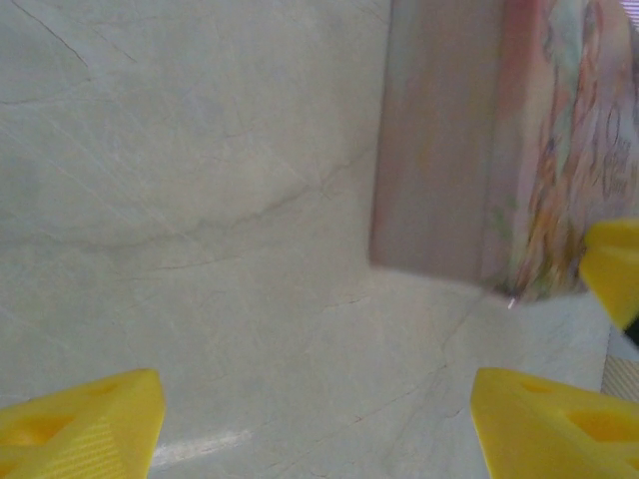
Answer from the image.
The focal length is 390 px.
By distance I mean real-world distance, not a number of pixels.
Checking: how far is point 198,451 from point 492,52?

About 231 mm, straight-line.

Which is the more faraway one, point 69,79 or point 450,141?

Point 450,141.

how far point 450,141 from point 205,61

Close to 122 mm.

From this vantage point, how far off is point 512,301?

It's about 179 mm away.

